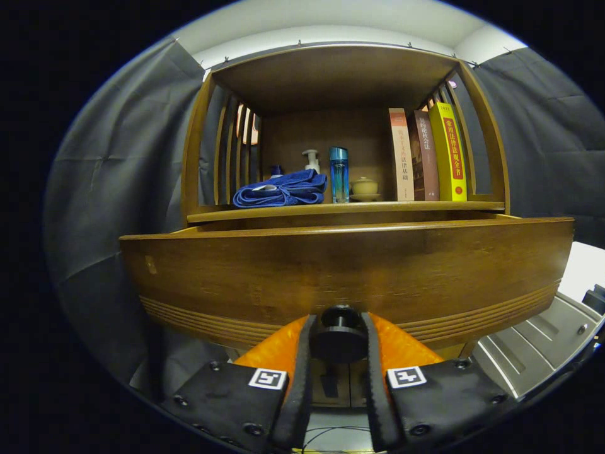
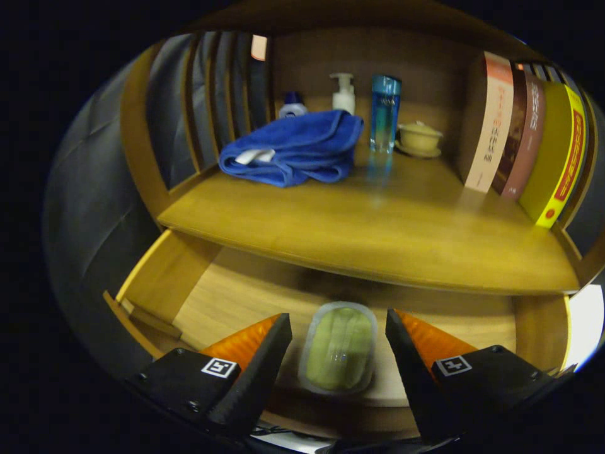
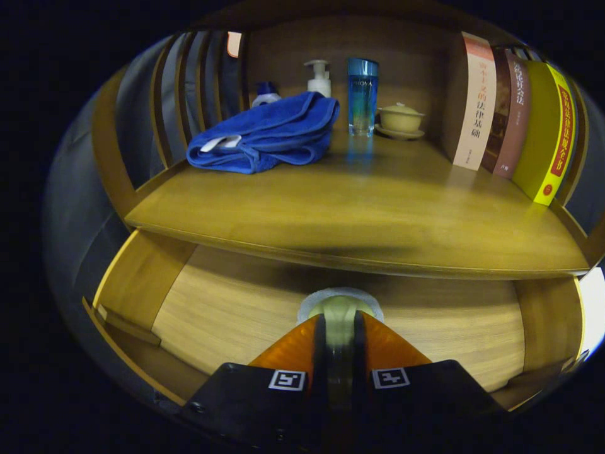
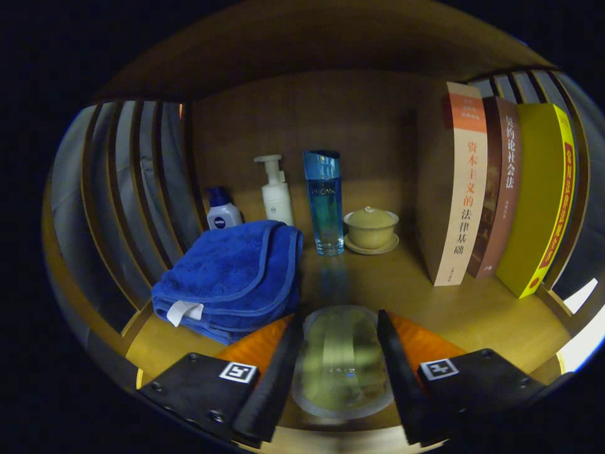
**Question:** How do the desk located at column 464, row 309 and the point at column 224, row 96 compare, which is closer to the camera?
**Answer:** desk located at column 464, row 309

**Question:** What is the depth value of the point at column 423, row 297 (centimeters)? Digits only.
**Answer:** 20.9

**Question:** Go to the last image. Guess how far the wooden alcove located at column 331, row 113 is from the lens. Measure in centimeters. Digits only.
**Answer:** 31.6

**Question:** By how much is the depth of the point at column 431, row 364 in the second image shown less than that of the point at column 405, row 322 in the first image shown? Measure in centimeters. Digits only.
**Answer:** 8.8

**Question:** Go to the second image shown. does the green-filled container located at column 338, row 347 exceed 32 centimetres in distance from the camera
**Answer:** no

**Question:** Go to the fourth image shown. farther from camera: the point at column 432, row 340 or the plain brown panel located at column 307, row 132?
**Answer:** plain brown panel located at column 307, row 132

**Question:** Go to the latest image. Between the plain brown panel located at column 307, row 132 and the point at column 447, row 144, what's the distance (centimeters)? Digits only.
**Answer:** 24.3

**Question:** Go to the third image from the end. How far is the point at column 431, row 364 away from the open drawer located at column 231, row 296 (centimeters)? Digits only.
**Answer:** 26.6

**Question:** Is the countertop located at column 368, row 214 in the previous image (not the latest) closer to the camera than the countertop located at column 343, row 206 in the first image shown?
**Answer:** yes

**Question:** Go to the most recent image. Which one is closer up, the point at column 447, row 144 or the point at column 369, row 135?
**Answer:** point at column 447, row 144

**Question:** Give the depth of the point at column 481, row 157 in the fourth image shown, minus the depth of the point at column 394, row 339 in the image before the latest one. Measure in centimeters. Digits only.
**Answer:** 5.5

